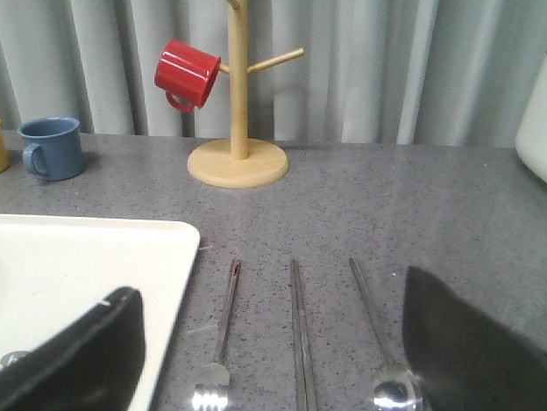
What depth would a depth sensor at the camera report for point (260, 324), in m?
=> 0.38
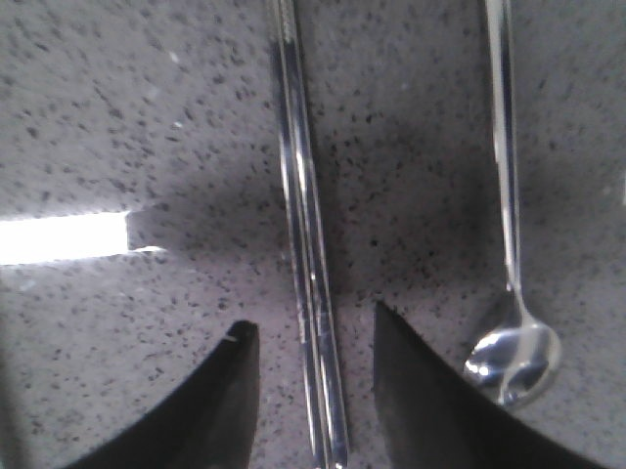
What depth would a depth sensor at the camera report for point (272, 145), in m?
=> 0.15
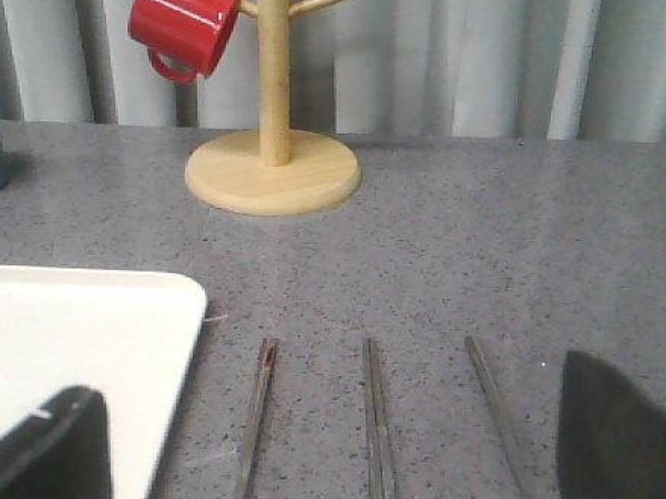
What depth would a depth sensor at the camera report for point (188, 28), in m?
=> 0.55
